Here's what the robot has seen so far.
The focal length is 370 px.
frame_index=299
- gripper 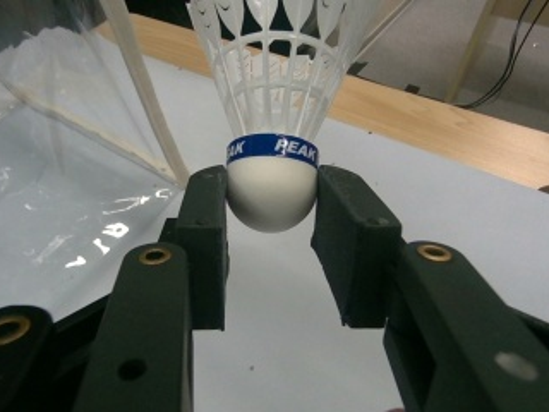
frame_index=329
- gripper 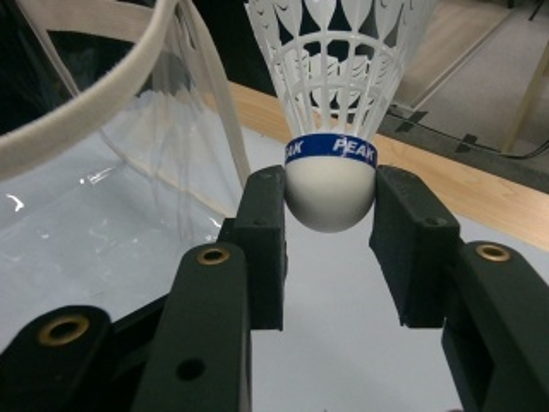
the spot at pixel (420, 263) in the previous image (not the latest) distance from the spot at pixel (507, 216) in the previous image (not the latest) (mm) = 222
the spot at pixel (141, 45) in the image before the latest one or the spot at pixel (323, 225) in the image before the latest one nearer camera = spot at pixel (323, 225) in the image before the latest one
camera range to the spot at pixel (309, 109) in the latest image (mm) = 103
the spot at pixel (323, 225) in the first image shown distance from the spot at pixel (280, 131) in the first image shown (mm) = 28
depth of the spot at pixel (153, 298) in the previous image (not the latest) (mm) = 60
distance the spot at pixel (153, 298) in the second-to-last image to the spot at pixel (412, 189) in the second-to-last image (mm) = 242
